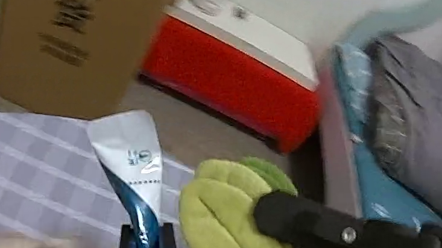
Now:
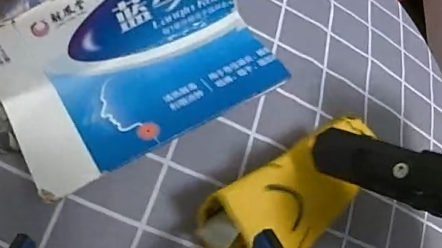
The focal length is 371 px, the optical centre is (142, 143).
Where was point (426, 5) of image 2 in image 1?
[325, 147]
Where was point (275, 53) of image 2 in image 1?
out of view
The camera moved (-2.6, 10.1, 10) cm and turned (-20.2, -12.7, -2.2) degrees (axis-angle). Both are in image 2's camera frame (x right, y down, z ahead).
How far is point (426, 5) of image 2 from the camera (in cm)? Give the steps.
Match in image 1: (325, 147)
Lens distortion: too large to triangulate
Depth ≈ 97.4 cm
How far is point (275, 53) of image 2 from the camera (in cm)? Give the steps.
Match in image 1: out of view, so can't triangulate
Depth ≈ 21.5 cm
